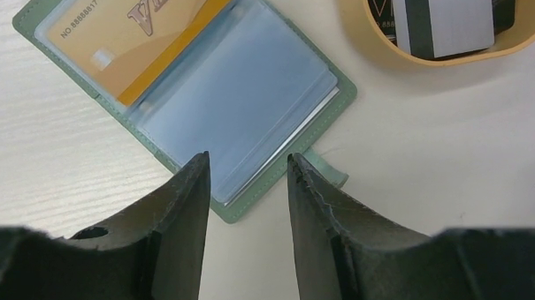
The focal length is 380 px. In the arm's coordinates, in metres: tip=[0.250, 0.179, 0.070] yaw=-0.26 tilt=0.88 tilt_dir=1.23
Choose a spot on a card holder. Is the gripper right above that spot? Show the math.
Card holder: at (250, 107)
Going straight down, the gripper lands at: (238, 147)
Error right in the picture ~ 0.007 m
Error up in the picture ~ 0.021 m
Picture right, in the arm's axes = (cos(yaw), sin(yaw)) = (cos(-0.26), sin(-0.26)) = (0.966, -0.257)
Picture up, in the arm's axes = (-sin(yaw), cos(yaw)) = (0.257, 0.966)
Move = error right * picture right + error up * picture up = 0.007 * (0.966, -0.257) + 0.021 * (0.257, 0.966) = (0.012, 0.018) m
Goal = tip + move = (0.250, 0.179) + (0.012, 0.018) = (0.262, 0.197) m
Distance to move = sqrt(0.012**2 + 0.018**2) = 0.022 m
Lined up (within 0.02 m)? 0.022 >= 0.02, so no
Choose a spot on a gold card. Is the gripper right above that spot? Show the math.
Gold card: at (144, 18)
Going straight down, the gripper lands at: (238, 147)
Error right in the picture ~ -0.049 m
Error up in the picture ~ 0.066 m
Picture right, in the arm's axes = (cos(yaw), sin(yaw)) = (cos(-0.26), sin(-0.26)) = (0.966, -0.257)
Picture up, in the arm's axes = (-sin(yaw), cos(yaw)) = (0.257, 0.966)
Move = error right * picture right + error up * picture up = -0.049 * (0.966, -0.257) + 0.066 * (0.257, 0.966) = (-0.030, 0.076) m
Goal = tip + move = (0.250, 0.179) + (-0.030, 0.076) = (0.220, 0.255) m
Distance to move = sqrt((-0.030)**2 + 0.076**2) = 0.082 m
Lined up (within 0.02 m)? 0.082 >= 0.02, so no
